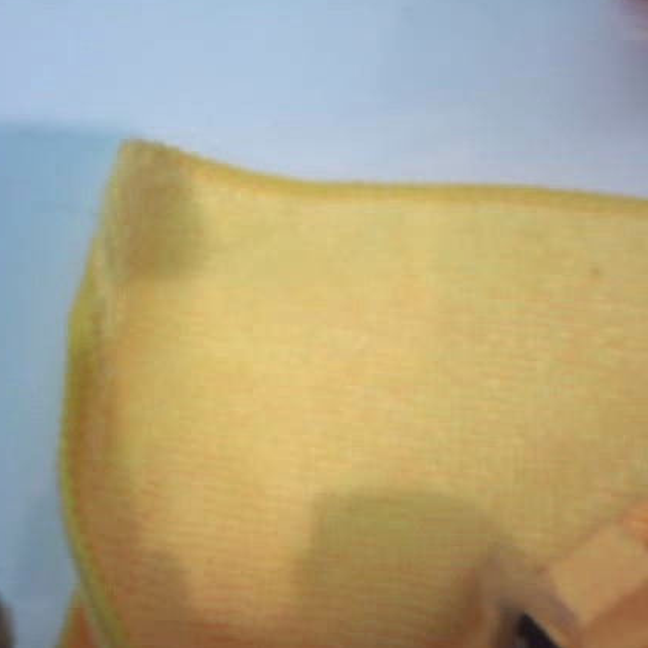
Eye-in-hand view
You point straight at the rag at (428, 411) after moving 3 cm to the right and 1 cm up.
The range from the camera to the rag at (428, 411) is 13 cm.
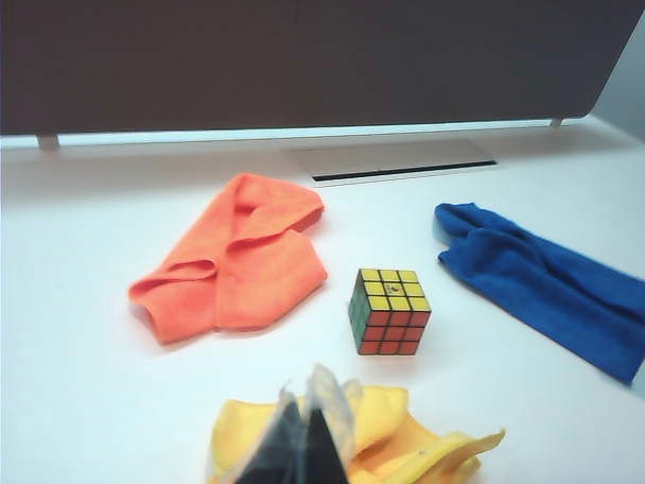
You point straight at the rag at (403, 442) after moving 5 cm to the right and 24 cm down.
The range from the camera to the rag at (403, 442) is 37 cm.
